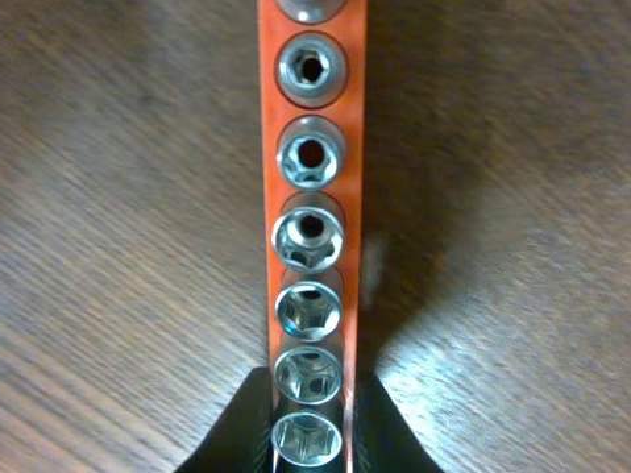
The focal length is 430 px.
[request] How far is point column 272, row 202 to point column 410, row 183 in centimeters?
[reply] 2.9 centimetres
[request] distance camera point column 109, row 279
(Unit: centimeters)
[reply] 10.1 centimetres
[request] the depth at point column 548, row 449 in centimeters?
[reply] 10.4 centimetres
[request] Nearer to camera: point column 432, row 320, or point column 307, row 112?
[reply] point column 307, row 112
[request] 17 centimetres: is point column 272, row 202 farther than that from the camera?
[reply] no
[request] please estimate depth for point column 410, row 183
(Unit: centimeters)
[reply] 8.5 centimetres
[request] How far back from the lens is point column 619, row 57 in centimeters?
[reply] 7.4 centimetres
